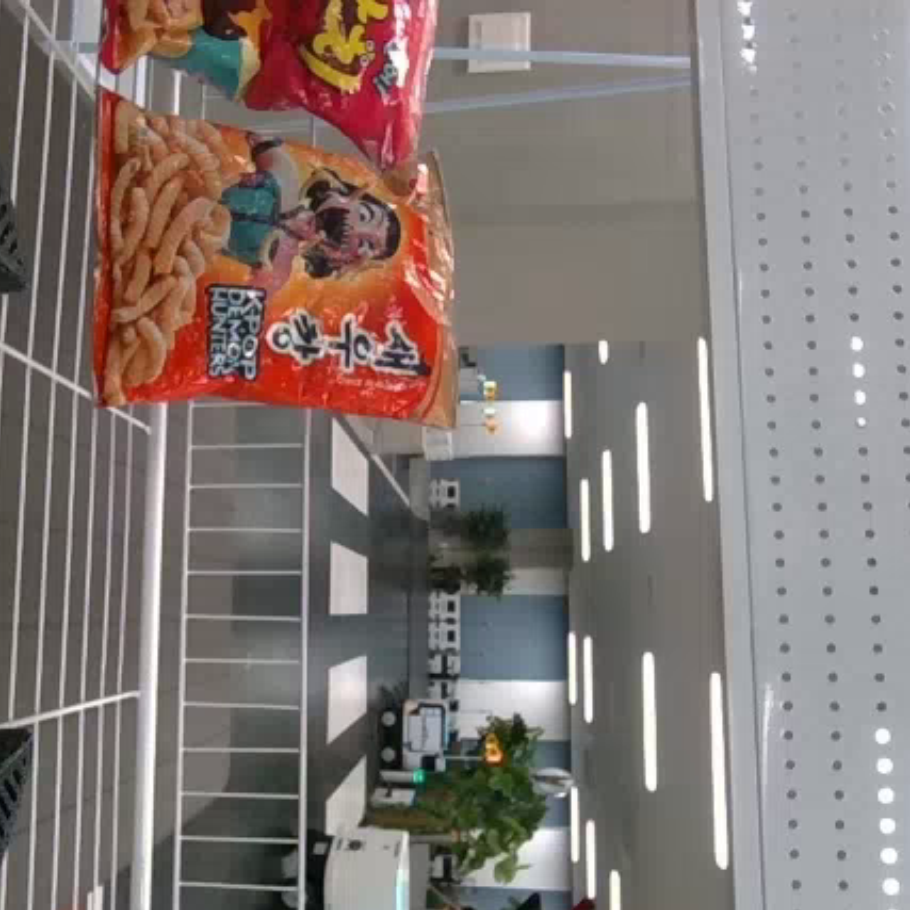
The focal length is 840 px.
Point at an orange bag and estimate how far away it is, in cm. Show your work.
Pixel: (271, 278)
Edge pixels: (99, 249), (450, 270)
Apparent size = √((450 - 99)² + (270 - 249)²) = 352 px
Physical size ≈ 19.8 cm
Depth = focal length · physical size / apparent size = 840 · 19.8 / 352 = 47.2 cm
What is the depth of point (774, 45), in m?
0.512
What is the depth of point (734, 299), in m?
0.496
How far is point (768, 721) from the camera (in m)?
0.465
